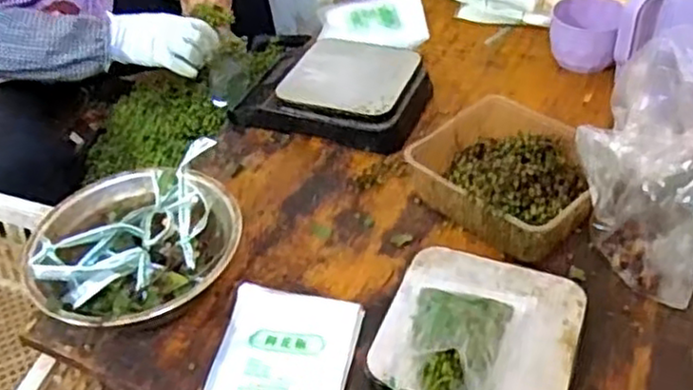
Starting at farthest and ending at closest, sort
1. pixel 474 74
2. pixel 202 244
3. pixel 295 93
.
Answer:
pixel 474 74, pixel 295 93, pixel 202 244

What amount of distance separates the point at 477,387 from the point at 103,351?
34.6 cm

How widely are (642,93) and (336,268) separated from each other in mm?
316

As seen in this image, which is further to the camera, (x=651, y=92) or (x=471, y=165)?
(x=471, y=165)

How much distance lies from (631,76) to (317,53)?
41.0 cm

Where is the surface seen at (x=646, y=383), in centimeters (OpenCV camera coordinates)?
(23.6, 14.7, 55.5)

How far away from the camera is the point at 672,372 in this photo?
1.842 ft

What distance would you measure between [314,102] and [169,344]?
1.058 ft

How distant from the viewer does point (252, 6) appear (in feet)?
3.777

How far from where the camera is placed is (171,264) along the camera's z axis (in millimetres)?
674

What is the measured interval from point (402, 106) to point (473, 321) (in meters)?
0.354

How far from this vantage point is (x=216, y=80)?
985mm

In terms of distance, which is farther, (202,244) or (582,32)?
(582,32)

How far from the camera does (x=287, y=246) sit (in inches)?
27.54

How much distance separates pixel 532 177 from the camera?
2.184 ft

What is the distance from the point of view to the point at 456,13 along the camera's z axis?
987mm

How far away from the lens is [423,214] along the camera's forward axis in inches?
27.87

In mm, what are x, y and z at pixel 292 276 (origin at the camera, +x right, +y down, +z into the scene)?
(-52, 77, 671)

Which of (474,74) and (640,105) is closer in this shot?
(640,105)

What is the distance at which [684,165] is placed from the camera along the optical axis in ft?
1.824

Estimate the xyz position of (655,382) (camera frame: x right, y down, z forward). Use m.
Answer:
(0.243, 0.147, 0.557)

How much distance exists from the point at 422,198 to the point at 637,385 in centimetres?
26.2

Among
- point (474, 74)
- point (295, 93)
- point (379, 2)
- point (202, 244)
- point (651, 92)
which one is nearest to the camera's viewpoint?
point (651, 92)
